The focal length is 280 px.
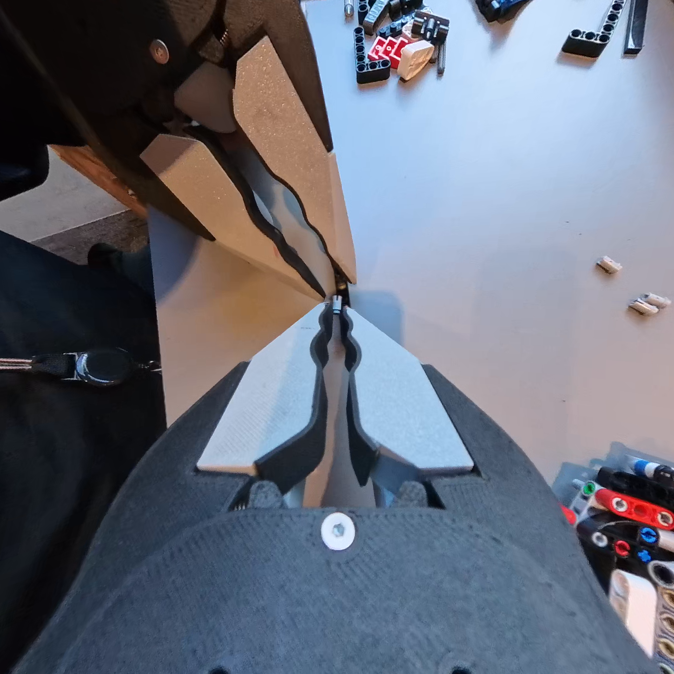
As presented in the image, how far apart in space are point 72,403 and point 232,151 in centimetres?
19.9

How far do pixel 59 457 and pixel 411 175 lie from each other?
27.6 centimetres

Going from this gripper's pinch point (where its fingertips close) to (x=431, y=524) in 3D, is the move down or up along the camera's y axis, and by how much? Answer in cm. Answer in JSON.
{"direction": "down", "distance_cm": 4.8}

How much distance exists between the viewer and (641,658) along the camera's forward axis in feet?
0.132

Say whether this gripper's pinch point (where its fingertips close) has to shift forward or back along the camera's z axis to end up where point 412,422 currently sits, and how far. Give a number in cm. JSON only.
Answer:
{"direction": "back", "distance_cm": 7.8}

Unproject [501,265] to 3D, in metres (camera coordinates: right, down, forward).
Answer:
(0.096, -0.042, 0.166)

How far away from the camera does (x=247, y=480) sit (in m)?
0.062

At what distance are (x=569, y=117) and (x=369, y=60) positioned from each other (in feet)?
0.450

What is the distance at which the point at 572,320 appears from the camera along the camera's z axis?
0.508ft

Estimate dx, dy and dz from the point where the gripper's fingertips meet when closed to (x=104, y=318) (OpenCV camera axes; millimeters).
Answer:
(-180, 0, 67)

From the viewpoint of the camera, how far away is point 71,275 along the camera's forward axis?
224mm

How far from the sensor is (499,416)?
5.96 inches

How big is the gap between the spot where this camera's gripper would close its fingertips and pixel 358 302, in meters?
0.026

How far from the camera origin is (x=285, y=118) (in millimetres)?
110

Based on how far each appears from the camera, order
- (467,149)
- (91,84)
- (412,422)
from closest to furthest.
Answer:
(412,422), (91,84), (467,149)

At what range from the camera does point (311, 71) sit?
0.103 meters

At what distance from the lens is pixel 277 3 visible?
0.306 feet

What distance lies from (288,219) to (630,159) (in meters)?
0.207

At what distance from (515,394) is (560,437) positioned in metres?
0.028

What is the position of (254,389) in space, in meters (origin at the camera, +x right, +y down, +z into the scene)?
(-0.025, 0.016, 0.085)

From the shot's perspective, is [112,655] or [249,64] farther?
[249,64]

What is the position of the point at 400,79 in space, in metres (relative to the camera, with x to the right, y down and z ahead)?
(0.044, -0.179, 0.197)

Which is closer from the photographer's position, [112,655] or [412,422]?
[112,655]

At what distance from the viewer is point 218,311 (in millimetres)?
185

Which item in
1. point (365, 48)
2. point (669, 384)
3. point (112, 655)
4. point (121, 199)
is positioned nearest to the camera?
point (112, 655)

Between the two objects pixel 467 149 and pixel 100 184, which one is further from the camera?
pixel 100 184

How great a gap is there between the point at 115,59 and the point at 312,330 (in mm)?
113
